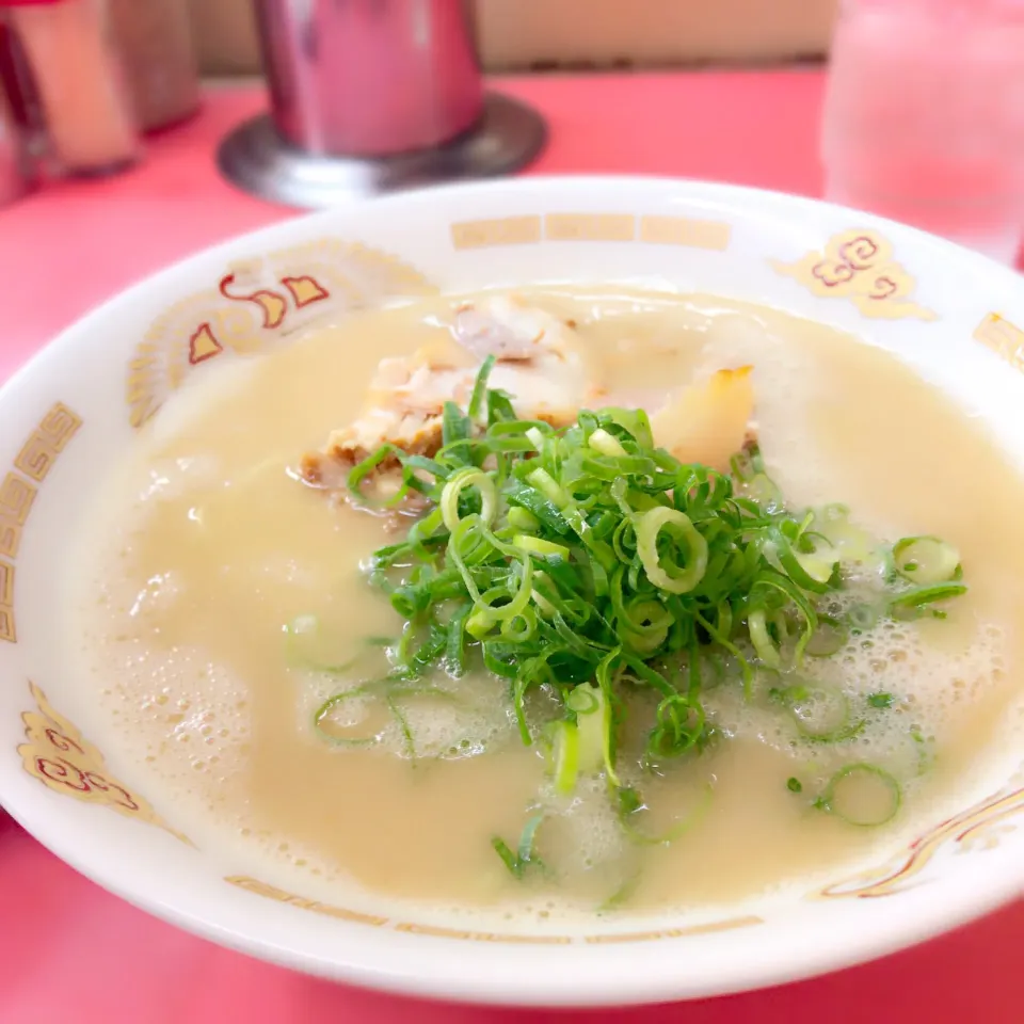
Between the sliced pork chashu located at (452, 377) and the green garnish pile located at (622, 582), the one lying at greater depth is the sliced pork chashu.
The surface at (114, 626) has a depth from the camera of 25.5 cm.
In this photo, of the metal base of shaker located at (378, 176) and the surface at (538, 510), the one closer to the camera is the surface at (538, 510).
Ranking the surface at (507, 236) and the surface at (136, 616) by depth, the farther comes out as the surface at (507, 236).
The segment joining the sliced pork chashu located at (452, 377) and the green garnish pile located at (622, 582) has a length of 7.7 cm.
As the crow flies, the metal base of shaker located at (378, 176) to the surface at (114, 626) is 15.8 cm.
